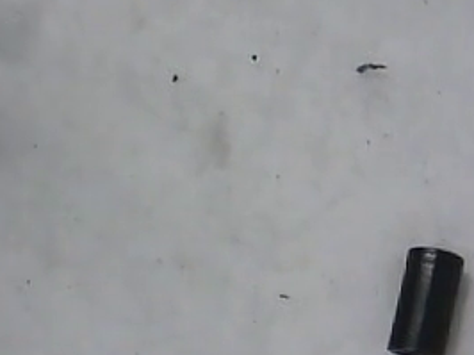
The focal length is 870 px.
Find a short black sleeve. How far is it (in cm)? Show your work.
Location: (426, 304)
Edges: (399, 298), (455, 309)
Apparent span = sqrt((455 - 399)^2 + (309 - 298)^2) = 57 px
Real span ≈ 1.8 cm
Distance from the camera = focal length * real span / apparent span = 870 * 1.8 / 57 = 27.5 cm
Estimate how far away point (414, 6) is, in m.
0.316
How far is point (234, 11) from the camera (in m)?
0.325
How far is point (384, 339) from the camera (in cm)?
29.2
